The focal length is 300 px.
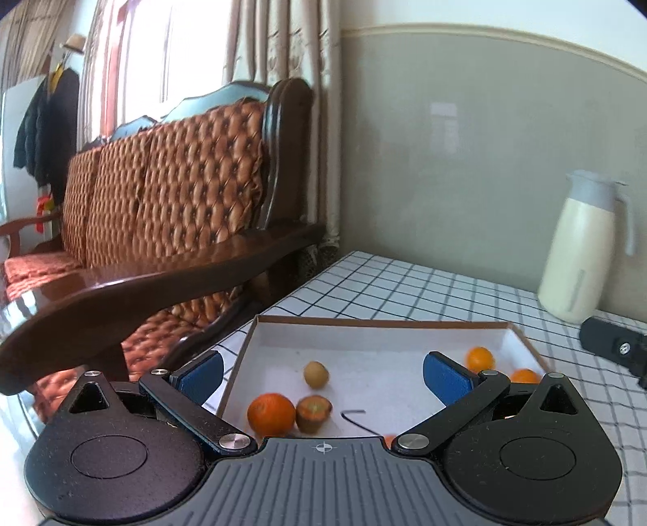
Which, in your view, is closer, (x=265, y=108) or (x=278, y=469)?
(x=278, y=469)

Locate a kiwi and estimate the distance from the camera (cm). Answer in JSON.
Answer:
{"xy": [314, 412], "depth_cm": 23.8}

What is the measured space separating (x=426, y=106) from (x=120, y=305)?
2.137ft

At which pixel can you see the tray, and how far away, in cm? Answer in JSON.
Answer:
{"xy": [522, 339], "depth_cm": 31.1}

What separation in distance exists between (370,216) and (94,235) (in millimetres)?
1056

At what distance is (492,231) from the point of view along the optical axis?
57.2cm

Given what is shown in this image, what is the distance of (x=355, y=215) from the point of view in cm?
72.2

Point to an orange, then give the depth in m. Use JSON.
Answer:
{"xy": [271, 414], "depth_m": 0.223}

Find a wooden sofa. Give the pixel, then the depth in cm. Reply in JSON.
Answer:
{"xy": [182, 194], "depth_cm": 68.2}

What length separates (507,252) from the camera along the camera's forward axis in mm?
562

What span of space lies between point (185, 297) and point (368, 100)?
1.851ft

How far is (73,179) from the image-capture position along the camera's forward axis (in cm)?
114.1

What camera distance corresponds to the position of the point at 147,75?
111.9 cm

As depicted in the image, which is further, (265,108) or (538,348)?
(265,108)

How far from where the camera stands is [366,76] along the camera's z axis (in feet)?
1.987

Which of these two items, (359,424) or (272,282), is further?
(272,282)

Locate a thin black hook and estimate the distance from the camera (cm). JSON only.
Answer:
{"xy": [343, 415], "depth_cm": 26.1}

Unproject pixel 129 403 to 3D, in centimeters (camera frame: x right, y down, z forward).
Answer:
(-6.2, 4.4, 7.5)

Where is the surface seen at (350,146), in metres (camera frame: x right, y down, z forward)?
(0.063, -0.272, 0.676)

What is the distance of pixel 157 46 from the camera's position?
102.3cm

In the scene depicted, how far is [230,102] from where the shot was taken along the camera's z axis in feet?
2.131

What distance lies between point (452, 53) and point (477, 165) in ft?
0.852
